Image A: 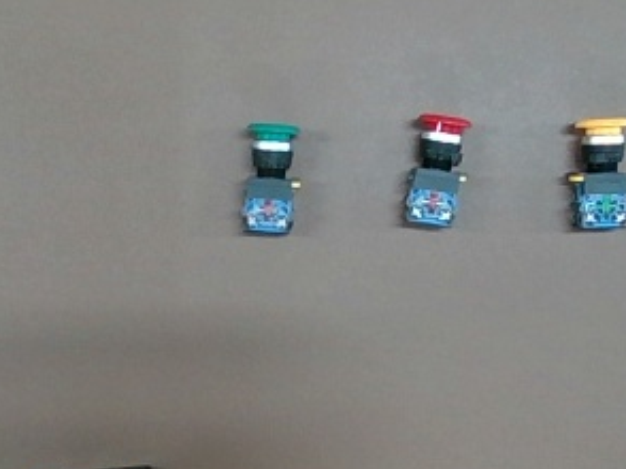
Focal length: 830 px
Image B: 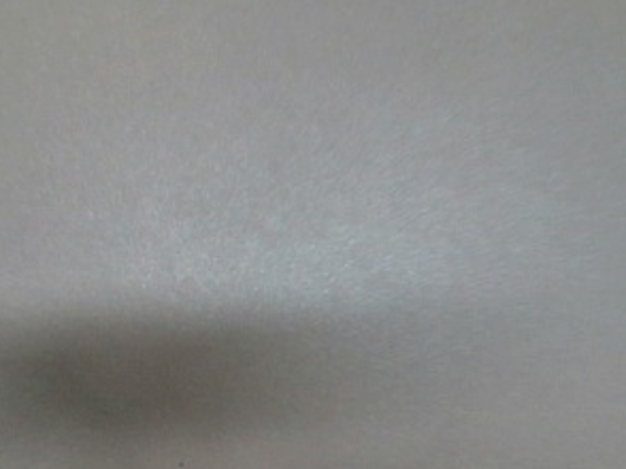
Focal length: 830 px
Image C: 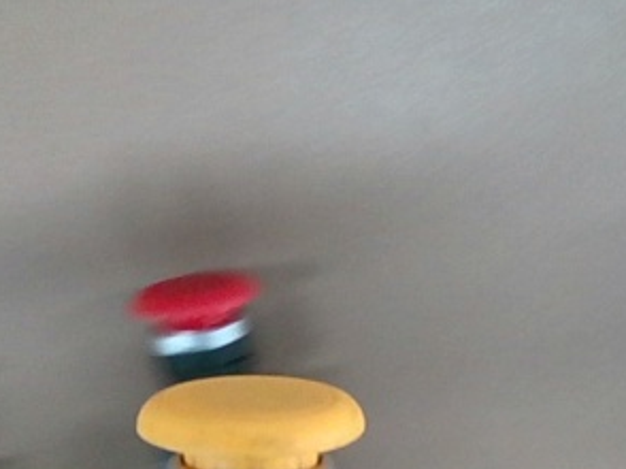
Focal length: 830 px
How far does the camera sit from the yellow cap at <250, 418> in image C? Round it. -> about 14 cm
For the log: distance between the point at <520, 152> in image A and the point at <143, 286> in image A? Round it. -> about 30 cm
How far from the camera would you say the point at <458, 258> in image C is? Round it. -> about 28 cm
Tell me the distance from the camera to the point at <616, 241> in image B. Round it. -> about 22 cm
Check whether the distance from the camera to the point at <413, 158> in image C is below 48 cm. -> yes
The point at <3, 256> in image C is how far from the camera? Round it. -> about 28 cm
